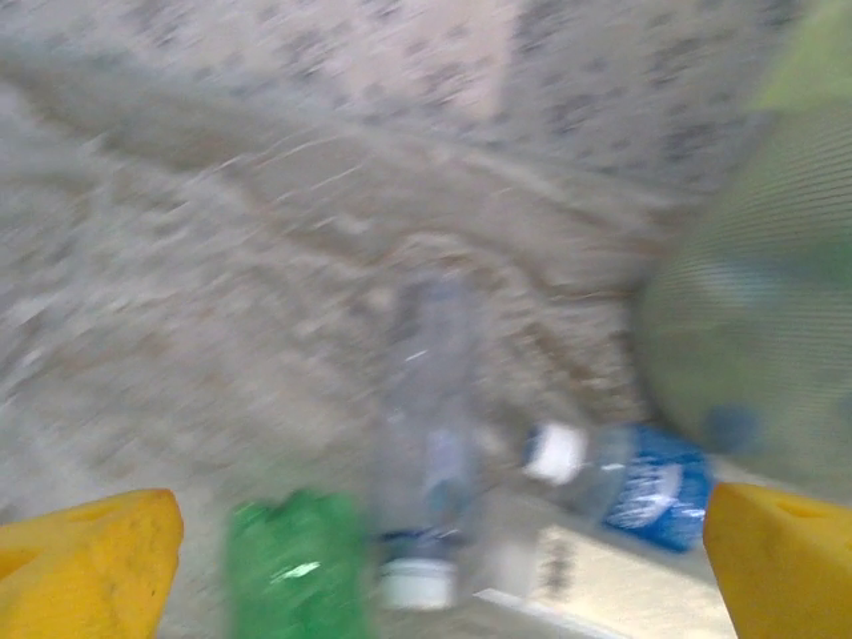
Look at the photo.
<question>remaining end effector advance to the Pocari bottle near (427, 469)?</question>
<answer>~16.3 centimeters</answer>
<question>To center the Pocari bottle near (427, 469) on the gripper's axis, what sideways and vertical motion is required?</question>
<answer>left by 0.6 centimeters, down by 13.3 centimeters</answer>
